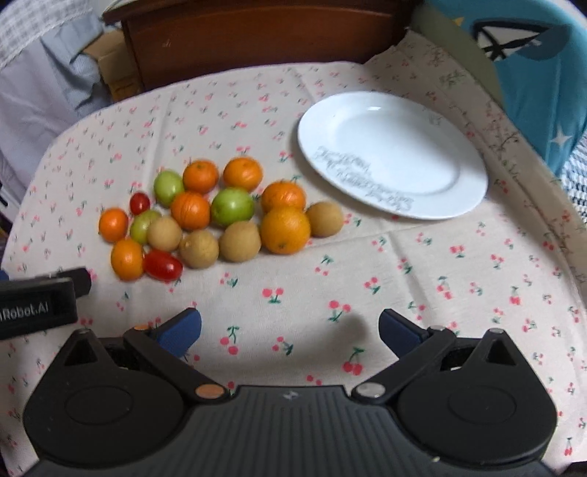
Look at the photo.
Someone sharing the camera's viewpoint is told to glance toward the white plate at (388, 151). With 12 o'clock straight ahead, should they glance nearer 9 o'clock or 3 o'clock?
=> 3 o'clock
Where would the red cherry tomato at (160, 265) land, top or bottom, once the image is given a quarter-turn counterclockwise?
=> Bottom
